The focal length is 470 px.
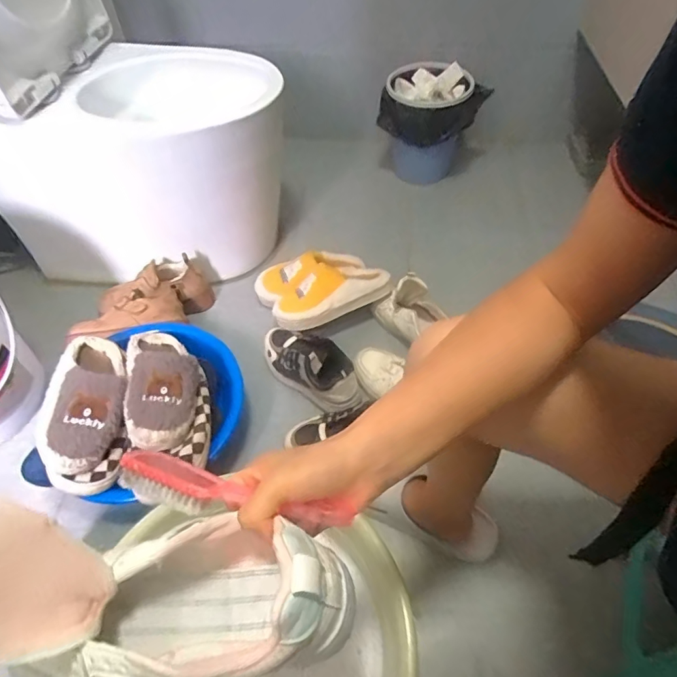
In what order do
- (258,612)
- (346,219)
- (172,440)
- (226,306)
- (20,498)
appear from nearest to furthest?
(258,612)
(172,440)
(20,498)
(226,306)
(346,219)

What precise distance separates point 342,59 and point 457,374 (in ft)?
4.208

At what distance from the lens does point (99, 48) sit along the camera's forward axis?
3.207 ft

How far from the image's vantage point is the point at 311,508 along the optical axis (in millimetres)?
335

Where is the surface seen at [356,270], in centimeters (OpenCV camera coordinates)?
(4.0, -15.2, 105.5)

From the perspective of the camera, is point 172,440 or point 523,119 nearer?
point 172,440

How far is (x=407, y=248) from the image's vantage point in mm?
1282

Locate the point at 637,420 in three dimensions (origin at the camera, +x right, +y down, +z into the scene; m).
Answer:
(0.279, 0.077, 0.443)

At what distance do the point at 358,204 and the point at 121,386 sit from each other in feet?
2.538

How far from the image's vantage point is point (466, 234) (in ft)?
4.269

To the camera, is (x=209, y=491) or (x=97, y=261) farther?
(x=97, y=261)

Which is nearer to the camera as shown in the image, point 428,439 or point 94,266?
point 428,439

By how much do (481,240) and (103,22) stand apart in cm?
100.3

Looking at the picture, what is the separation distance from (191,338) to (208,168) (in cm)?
34.8

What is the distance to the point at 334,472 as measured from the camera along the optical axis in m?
0.328

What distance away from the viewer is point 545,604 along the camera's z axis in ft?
2.166

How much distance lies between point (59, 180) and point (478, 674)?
1.093 m

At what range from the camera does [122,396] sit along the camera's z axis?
0.739 m

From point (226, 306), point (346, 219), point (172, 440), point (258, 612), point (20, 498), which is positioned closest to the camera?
point (258, 612)

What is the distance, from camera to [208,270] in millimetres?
1088

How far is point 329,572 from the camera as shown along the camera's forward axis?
1.044 ft

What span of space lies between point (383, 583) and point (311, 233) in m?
0.848

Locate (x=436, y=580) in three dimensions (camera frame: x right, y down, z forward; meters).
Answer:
(0.148, 0.365, 0.716)
